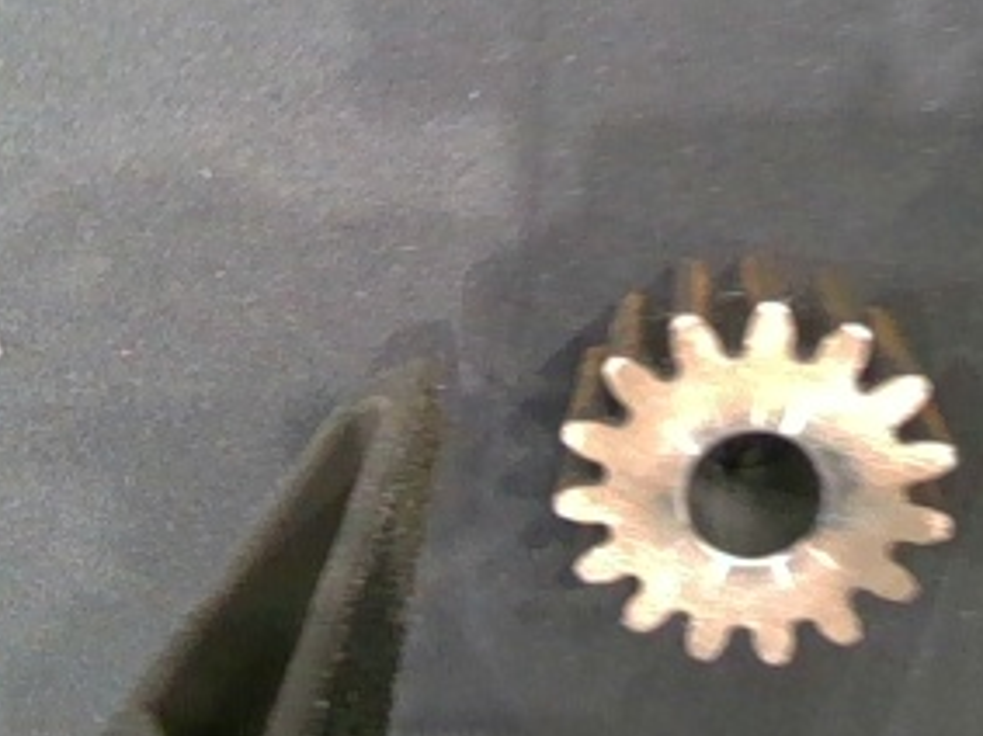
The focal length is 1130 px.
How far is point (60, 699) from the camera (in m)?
0.163
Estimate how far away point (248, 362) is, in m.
0.141
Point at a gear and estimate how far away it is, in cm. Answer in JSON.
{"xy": [758, 439], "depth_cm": 11.9}
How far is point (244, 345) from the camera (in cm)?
14.0
